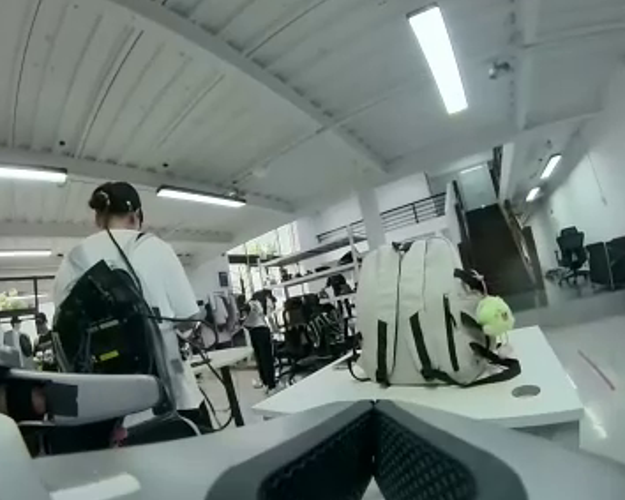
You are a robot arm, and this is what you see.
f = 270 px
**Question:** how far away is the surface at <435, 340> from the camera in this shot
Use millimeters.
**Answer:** Its depth is about 543 millimeters.

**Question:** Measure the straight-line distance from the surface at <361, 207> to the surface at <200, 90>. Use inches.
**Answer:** roughly 105.6 inches

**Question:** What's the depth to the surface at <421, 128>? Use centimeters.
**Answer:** That's 307.8 centimeters.

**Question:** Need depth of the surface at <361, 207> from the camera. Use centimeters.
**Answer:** I'd estimate 405.1 centimeters.

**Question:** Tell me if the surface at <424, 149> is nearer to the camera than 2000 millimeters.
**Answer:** no

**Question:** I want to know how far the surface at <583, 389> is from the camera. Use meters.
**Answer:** Depth: 1.112 meters.

